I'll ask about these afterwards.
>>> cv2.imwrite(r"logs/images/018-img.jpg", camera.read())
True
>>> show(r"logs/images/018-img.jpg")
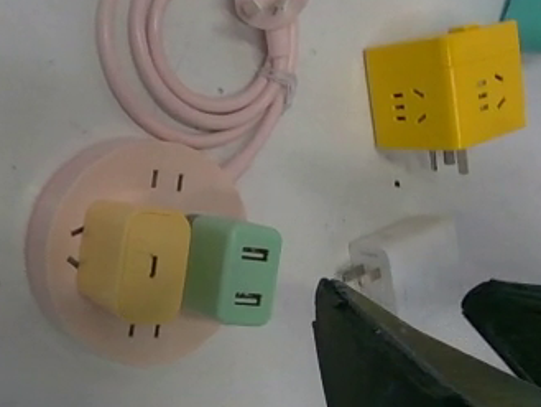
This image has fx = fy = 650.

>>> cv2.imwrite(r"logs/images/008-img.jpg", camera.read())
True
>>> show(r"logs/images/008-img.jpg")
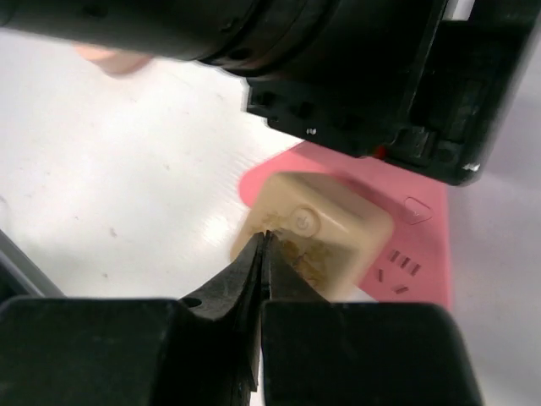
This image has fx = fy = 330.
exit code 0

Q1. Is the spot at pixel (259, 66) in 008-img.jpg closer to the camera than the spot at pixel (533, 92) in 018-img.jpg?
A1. Yep

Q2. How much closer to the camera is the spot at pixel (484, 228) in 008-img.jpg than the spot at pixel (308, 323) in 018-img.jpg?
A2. 6.7 inches

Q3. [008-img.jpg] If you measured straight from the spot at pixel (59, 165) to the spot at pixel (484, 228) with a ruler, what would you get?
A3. 15.3 inches

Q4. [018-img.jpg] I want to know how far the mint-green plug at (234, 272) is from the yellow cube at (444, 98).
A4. 6.3 inches

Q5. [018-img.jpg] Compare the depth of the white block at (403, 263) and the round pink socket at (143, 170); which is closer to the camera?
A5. The round pink socket

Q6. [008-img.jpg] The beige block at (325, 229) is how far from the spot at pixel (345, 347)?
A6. 4.4 inches

